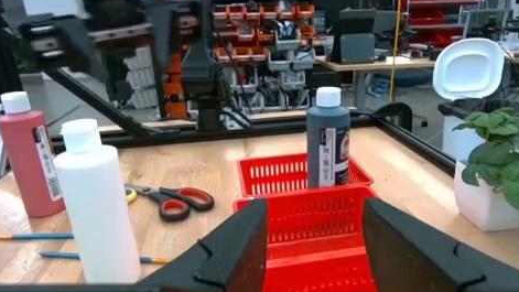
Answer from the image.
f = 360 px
End to end, the red paint bottle at (21, 122) spans about 0.164 m.
As for the red paint bottle at (21, 122) and the white bottle at (87, 166), the farther away is the red paint bottle.
